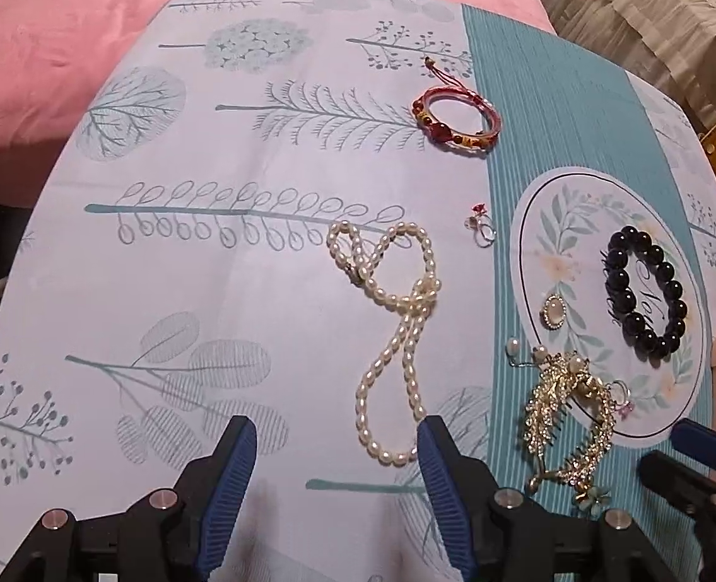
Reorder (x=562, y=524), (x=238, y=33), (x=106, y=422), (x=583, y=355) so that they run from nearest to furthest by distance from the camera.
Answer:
1. (x=562, y=524)
2. (x=106, y=422)
3. (x=583, y=355)
4. (x=238, y=33)

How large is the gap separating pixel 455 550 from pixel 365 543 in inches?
3.78

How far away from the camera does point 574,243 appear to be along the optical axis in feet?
0.742

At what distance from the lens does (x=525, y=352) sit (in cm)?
19.4

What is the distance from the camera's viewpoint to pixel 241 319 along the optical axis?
0.590 ft

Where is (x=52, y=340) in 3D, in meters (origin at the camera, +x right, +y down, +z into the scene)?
(-0.164, 0.023, 0.160)

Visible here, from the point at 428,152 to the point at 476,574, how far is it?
0.744 feet

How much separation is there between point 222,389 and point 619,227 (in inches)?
11.24

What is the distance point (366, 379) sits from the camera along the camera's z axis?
0.175m

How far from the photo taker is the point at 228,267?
188 mm

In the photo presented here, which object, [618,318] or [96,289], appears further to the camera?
[618,318]

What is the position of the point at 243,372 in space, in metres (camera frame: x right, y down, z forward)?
(-0.053, 0.037, 0.171)

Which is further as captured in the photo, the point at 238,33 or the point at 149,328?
the point at 238,33

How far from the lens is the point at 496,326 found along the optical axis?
0.646 ft

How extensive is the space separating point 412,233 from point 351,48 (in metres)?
0.178

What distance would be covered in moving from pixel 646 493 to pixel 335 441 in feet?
0.676

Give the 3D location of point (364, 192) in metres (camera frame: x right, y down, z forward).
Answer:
(0.004, -0.056, 0.215)

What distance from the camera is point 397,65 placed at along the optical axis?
26.4 centimetres

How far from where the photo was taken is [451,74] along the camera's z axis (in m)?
0.272

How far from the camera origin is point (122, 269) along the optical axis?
0.180m

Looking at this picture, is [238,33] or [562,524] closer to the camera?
[562,524]

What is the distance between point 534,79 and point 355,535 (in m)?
0.374

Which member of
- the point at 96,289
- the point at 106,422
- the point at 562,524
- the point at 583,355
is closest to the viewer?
the point at 562,524
